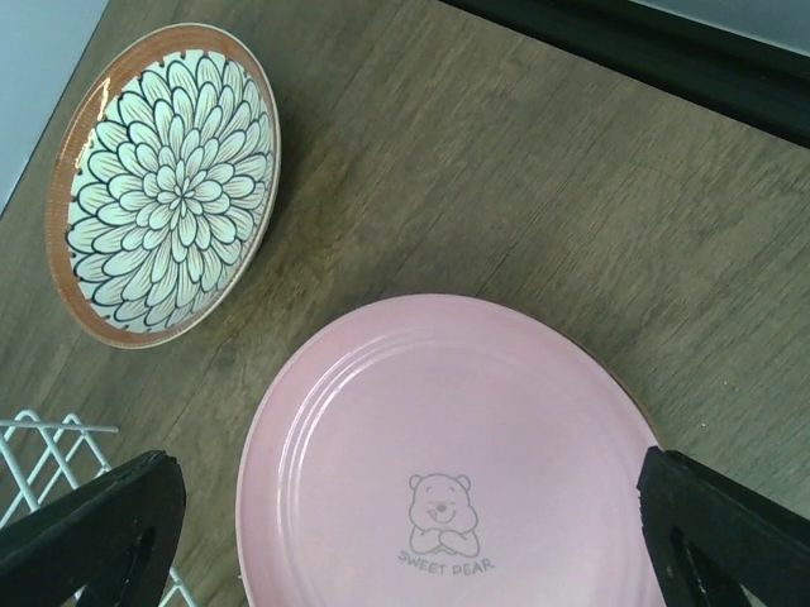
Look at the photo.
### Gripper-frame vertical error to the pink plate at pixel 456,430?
Down 3.1 inches.

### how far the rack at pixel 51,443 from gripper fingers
Approximately 11.7 inches.

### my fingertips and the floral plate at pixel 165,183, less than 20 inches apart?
Yes.

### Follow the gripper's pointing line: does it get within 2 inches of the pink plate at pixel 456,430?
No.

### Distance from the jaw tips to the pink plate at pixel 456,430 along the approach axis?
Approximately 4.3 inches.

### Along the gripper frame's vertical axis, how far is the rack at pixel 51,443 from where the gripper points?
Down 5.1 inches.

